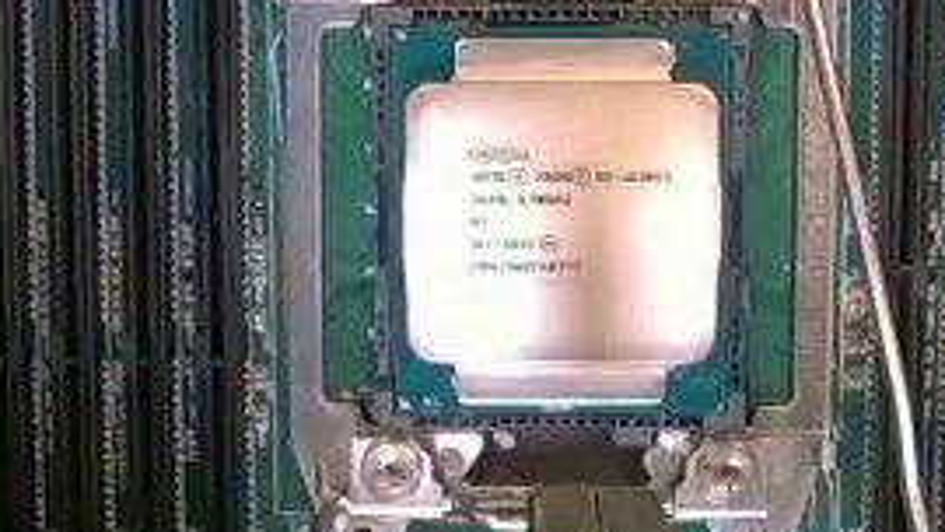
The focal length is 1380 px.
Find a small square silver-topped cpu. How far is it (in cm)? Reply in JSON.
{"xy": [565, 162], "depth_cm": 18.7}
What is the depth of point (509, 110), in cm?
18.7
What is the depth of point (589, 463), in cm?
19.4
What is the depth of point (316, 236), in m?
0.194
